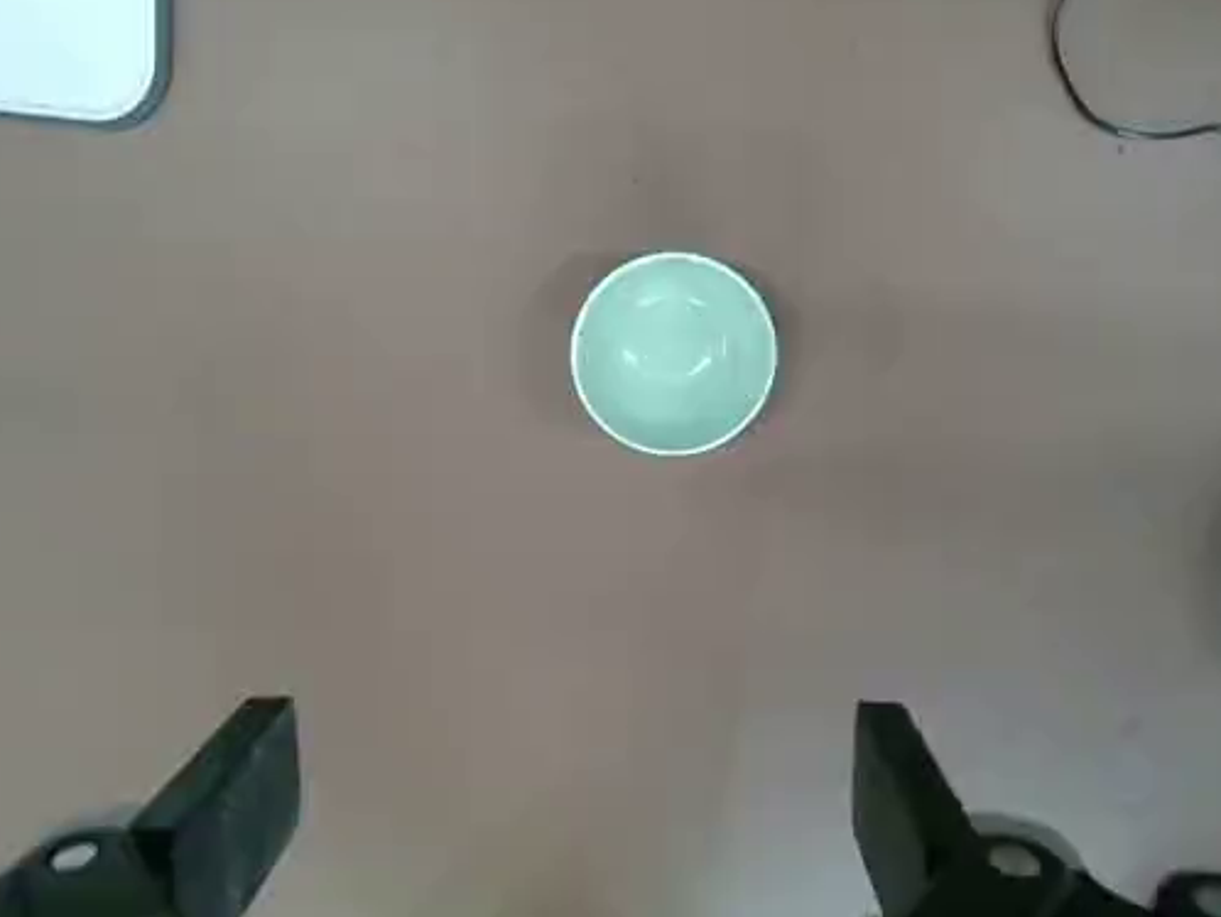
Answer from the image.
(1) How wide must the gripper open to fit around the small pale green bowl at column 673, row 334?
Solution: around 121 mm
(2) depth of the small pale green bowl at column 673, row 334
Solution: around 595 mm
